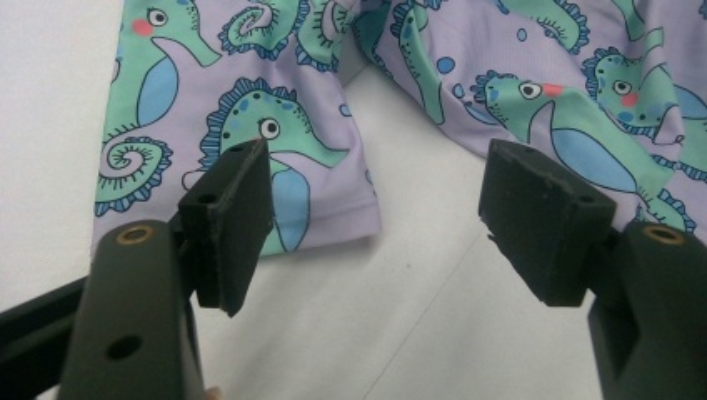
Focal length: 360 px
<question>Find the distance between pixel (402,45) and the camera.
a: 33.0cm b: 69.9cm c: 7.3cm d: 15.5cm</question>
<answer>d: 15.5cm</answer>
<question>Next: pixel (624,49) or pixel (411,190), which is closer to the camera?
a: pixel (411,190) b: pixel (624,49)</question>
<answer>a: pixel (411,190)</answer>
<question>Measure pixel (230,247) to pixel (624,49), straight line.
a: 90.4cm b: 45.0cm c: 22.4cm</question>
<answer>c: 22.4cm</answer>
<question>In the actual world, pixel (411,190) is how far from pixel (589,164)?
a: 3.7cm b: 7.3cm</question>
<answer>b: 7.3cm</answer>
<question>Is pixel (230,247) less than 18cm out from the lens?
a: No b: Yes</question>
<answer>b: Yes</answer>
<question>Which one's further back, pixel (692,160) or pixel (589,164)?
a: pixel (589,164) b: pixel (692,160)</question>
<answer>b: pixel (692,160)</answer>
